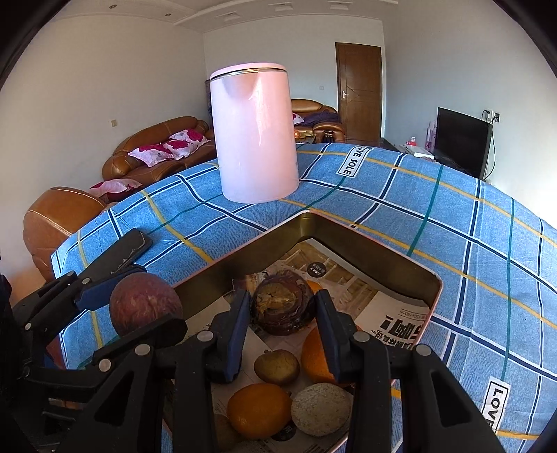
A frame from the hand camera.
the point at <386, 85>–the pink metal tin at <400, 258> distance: 442 cm
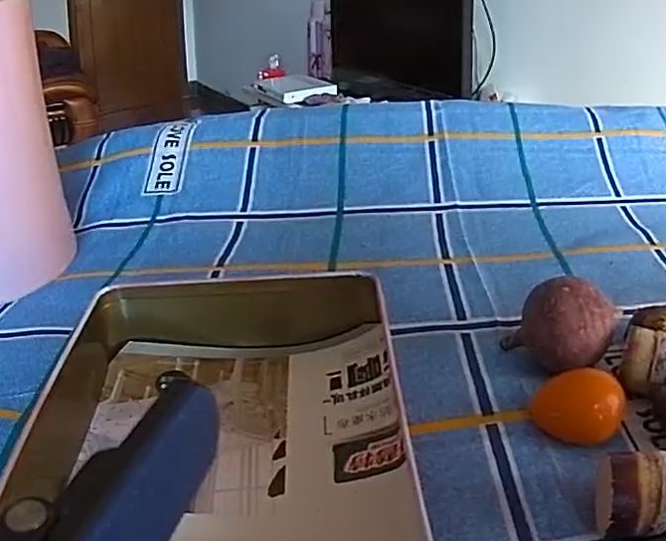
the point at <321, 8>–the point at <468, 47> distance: 102 cm
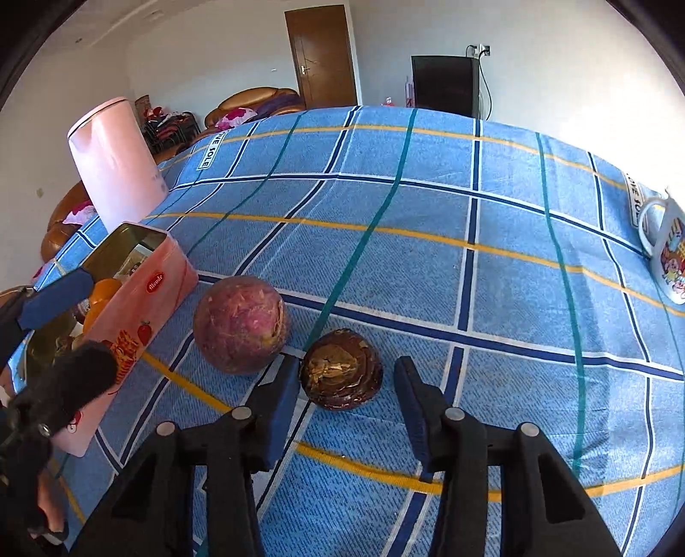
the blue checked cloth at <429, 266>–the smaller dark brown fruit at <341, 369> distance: 10 cm
